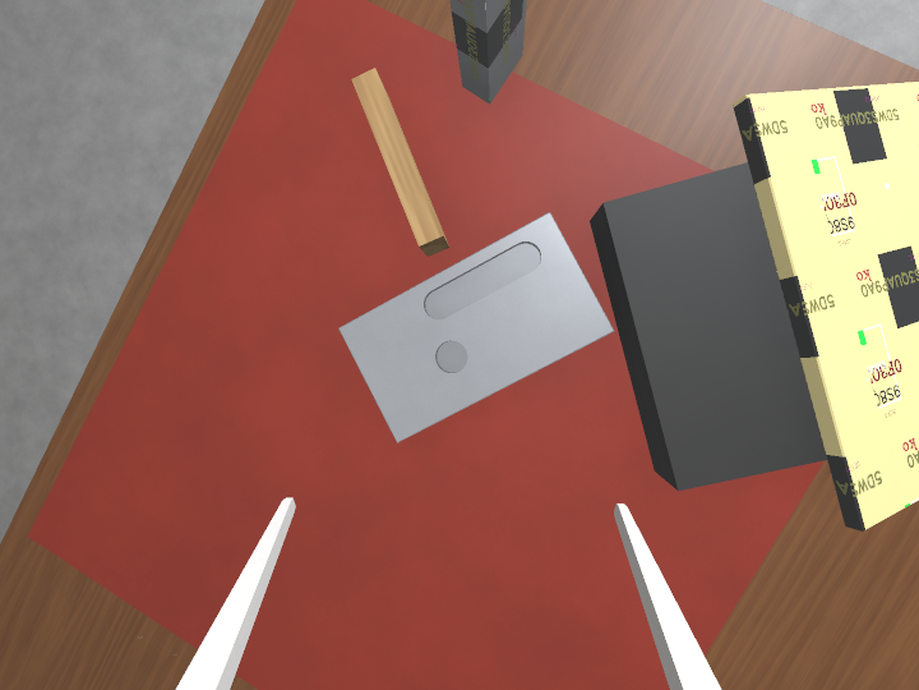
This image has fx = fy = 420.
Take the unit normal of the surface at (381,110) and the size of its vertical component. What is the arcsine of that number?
Roughly 90°.

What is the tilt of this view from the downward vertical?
Roughly 6°.

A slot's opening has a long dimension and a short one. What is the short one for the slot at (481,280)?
Roughly 14 mm.

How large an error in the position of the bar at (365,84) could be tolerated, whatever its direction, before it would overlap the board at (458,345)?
Roughly 11 mm.

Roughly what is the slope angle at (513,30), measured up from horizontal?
Roughly 90°.

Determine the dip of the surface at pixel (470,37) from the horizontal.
Roughly 90°.

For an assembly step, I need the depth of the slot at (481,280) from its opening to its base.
Roughly 4 mm.

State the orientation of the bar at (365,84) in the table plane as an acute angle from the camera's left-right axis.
Roughly 68°.

